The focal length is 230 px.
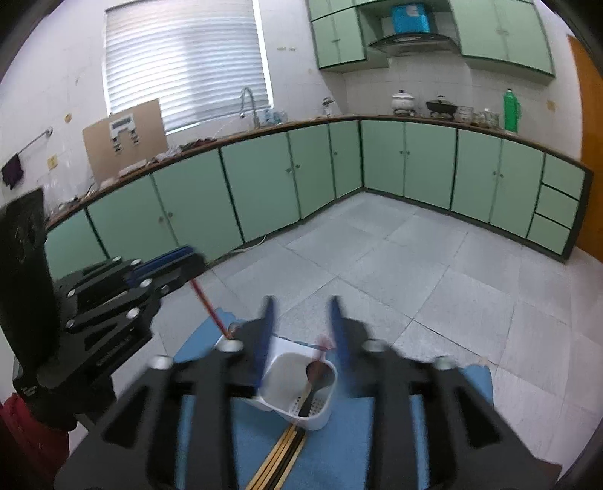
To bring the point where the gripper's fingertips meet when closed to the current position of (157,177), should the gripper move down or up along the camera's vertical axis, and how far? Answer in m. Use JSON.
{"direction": "up", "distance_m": 0.418}

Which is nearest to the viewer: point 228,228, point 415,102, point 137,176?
point 137,176

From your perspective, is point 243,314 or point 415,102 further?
point 415,102

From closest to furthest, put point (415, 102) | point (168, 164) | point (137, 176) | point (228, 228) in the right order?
point (137, 176), point (168, 164), point (228, 228), point (415, 102)

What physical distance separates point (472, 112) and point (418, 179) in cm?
79.2

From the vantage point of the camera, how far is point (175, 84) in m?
1.27

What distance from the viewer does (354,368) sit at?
70 millimetres

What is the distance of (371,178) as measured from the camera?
2165mm

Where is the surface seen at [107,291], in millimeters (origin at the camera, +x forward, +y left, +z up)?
(125, 146, -34)

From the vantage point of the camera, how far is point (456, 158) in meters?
1.39

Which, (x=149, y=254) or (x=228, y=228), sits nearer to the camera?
(x=149, y=254)

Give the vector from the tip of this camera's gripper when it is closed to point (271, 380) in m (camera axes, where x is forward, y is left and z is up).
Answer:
(0.092, 0.034, -0.110)

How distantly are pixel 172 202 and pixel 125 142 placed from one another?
53.4cm

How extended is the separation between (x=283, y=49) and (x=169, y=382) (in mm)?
2566

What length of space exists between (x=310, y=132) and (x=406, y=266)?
1.17 m

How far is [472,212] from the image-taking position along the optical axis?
4.850ft

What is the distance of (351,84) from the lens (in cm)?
222.8

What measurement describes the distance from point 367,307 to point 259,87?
78.61 inches

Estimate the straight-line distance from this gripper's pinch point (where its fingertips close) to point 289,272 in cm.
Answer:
124.4

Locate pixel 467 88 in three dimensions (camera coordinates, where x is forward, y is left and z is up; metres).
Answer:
(1.305, -1.500, 1.436)

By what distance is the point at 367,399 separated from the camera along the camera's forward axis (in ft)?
0.91

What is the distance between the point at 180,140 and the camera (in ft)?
4.90

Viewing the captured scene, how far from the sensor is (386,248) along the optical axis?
4.702 ft

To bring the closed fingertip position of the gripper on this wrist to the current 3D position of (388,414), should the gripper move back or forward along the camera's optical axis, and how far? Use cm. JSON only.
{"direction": "back", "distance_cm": 8.2}

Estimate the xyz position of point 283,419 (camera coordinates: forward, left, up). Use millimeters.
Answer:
(268, 26, -252)

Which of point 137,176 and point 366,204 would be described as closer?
point 137,176

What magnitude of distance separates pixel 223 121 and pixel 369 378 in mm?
2035
